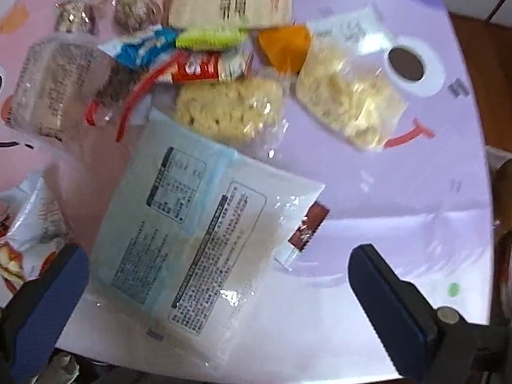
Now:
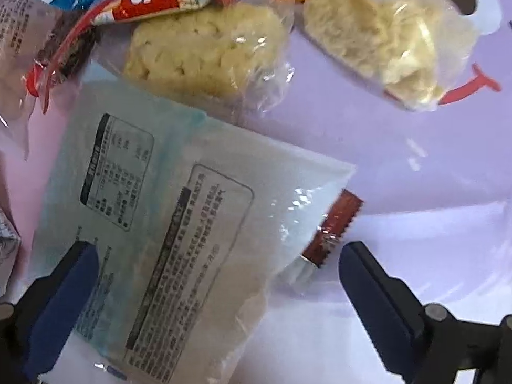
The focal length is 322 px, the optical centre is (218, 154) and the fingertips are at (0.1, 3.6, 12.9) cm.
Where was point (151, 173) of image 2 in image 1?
[203, 185]
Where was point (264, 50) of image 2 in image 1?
[270, 112]
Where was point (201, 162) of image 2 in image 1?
[235, 179]
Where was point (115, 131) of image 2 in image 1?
[178, 158]
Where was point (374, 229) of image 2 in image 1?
[336, 229]
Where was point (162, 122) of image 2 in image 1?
[211, 154]
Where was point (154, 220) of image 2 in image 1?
[202, 215]
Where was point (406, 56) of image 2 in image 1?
[360, 119]
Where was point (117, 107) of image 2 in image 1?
[177, 143]
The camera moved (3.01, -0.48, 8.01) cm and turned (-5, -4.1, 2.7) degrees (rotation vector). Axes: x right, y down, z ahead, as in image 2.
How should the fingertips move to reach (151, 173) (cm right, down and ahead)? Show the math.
Match in image 1: (203, 185)
Lens distortion: small
Without the rotation = (203, 185) rotated by (5, 4.1, -2.7) degrees = (227, 157)
Parallax in x = 227 - 151 = 76 px
Pixels from centre = 227 - 218 = 9 px
Depth = (focal length · move right - pixels from centre · move ahead) / parallax = (322 · 3.01 - 9 · 8.01) / 76 = (969.22 - 72.09) / 76 = 897.13 / 76 = 11.8 cm
Right of the camera = (x - centre x) · depth / focal length = (151 - 218) · 11.8 / 322 = -2.5 cm
Down from the camera = (y - centre y) · depth / focal length = (173 - 154) · 11.8 / 322 = 0.7 cm
Offset = (right, down, depth) - fingertips = (-2.5, 0.7, 11.8) - (0.1, 3.6, 12.9) = (-2.6, -2.9, -1.1) cm
Is that point where the fingertips would close? no
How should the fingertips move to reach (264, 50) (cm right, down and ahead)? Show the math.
Match in image 1: (270, 112)
Lens distortion: too large to triangulate
Depth ≈ 14.0 cm
Right of the camera ≈ 2.1 cm
Down from the camera ≈ -4.7 cm
Offset = (right, down, depth) - fingertips = (2.1, -4.7, 14.0) - (0.1, 3.6, 12.9) = (2.0, -8.3, 1.1) cm
Is that point where the fingertips would close? no
